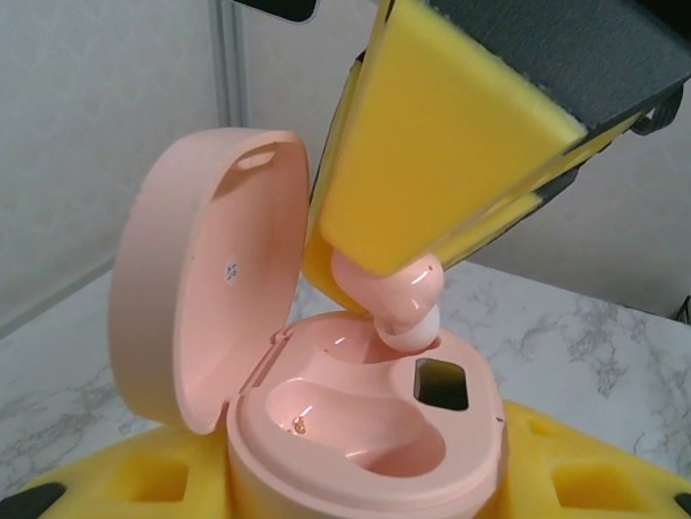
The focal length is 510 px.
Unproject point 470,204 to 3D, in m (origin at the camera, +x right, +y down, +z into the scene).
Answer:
(0.019, -0.008, 0.077)

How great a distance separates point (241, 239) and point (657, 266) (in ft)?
2.436

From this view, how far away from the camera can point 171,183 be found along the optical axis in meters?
0.055

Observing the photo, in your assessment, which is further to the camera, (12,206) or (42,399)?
(12,206)

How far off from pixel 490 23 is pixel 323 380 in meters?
0.059

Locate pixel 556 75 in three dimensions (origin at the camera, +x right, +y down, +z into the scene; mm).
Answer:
(31, -27, 75)

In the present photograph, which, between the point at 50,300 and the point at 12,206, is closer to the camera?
the point at 12,206

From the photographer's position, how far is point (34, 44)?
539 millimetres

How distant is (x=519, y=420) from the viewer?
7.5 centimetres

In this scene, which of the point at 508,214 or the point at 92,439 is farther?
the point at 92,439

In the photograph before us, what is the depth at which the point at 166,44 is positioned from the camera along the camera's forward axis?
701 millimetres

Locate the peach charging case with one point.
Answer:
(366, 468)

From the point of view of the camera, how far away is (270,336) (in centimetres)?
9.4

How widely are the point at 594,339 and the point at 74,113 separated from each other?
0.664m

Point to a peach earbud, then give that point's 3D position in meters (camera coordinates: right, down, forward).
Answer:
(402, 306), at (0.009, 0.008, 0.085)

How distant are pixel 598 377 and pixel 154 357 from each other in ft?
1.921

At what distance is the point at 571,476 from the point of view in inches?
2.52

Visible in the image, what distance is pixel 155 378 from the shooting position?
0.057 metres

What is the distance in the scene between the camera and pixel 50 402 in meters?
0.485
